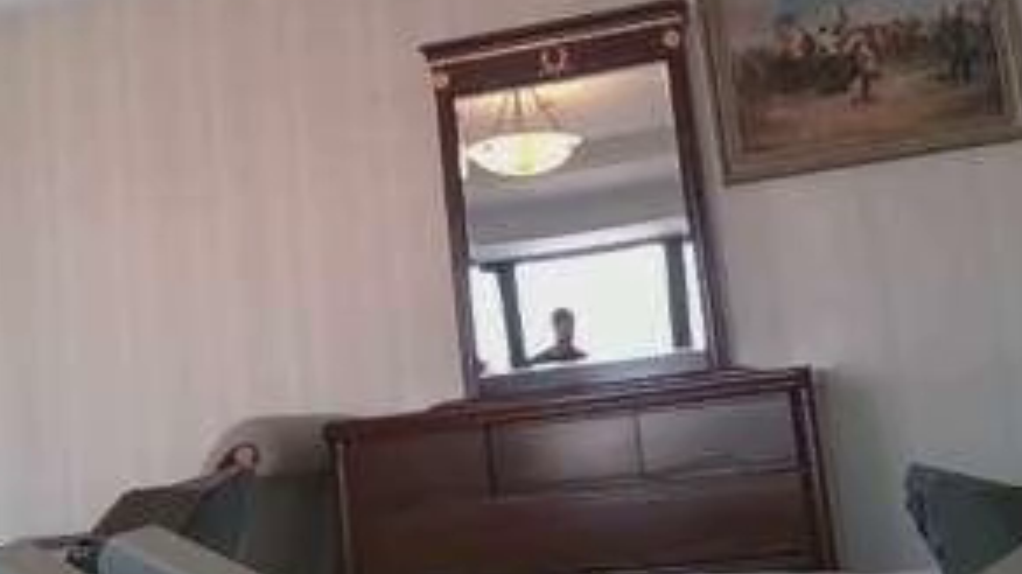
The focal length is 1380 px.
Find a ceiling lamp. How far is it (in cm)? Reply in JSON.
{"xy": [523, 148], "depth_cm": 362.1}
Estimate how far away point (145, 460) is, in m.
3.779
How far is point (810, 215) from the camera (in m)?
3.437
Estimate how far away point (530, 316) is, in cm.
355.8
